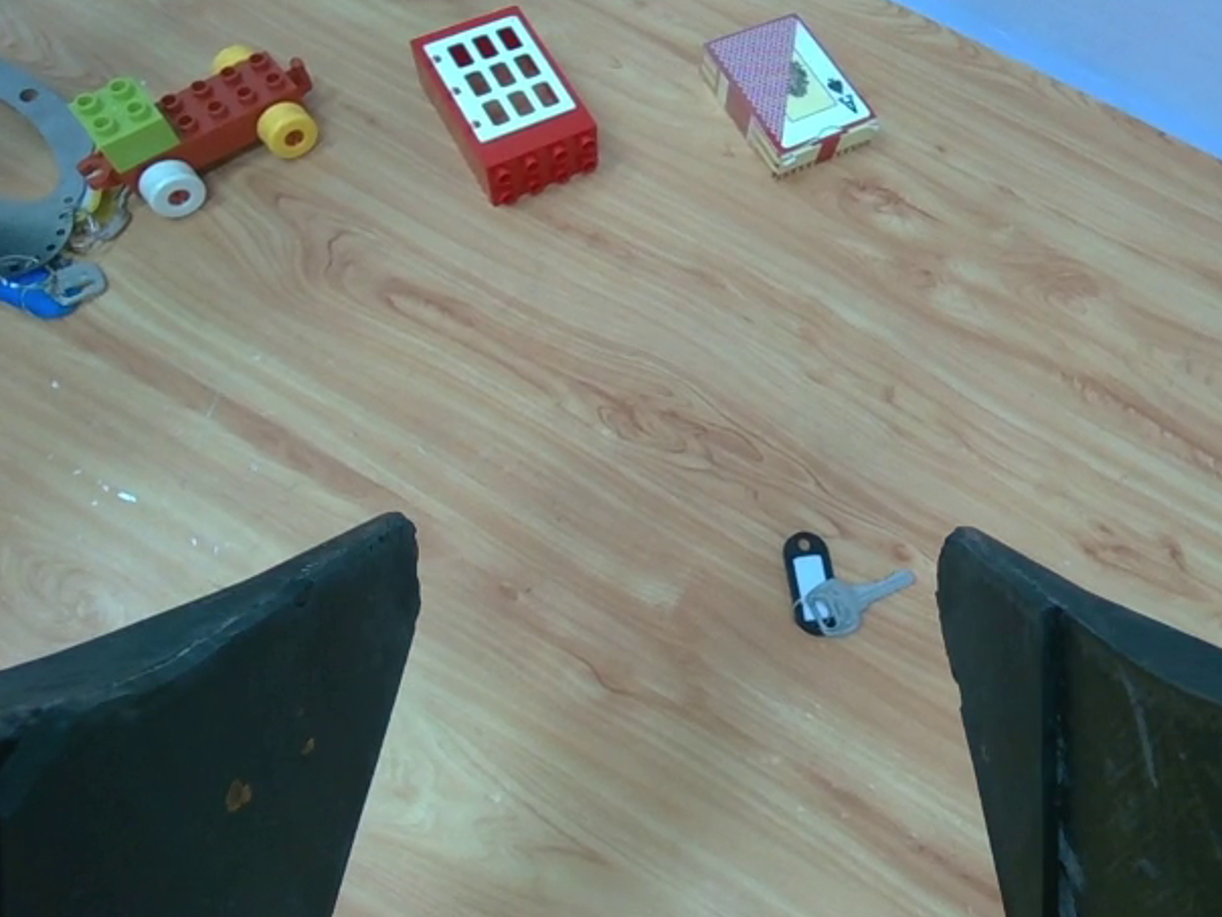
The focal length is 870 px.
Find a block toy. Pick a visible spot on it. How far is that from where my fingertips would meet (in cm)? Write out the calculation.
Where the fingertips would meet: pixel (676, 539), depth ≈ 14.9 cm
Block toy: pixel (520, 124), depth ≈ 44.7 cm
Forward = object depth − fingertip depth = 44.7 − 14.9 = 29.8 cm
Right of the fingertips ≈ -9.2 cm
Down from the fingertips ≈ -17.8 cm
Total distance = √(forward² + right² + down²) = √(29.8² + (-9.2)² + (-17.8)²) = 35.9 cm
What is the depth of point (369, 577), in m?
0.13
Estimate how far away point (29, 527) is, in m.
0.38
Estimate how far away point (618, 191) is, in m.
0.48
